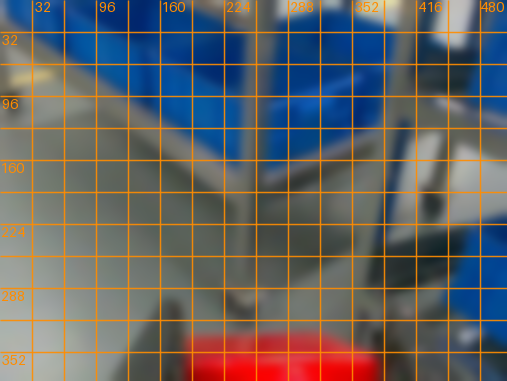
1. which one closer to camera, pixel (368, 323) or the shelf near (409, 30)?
The shelf near (409, 30) is closest.
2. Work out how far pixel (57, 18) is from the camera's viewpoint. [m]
About 1.89 meters from the camera.
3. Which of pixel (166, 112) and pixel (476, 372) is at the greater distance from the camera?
Pixel (166, 112) lies farther out.
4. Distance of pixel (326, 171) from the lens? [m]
Pixel (326, 171) sits about 1.46 meters away.
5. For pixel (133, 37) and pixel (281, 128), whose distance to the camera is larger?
Pixel (133, 37) is further.
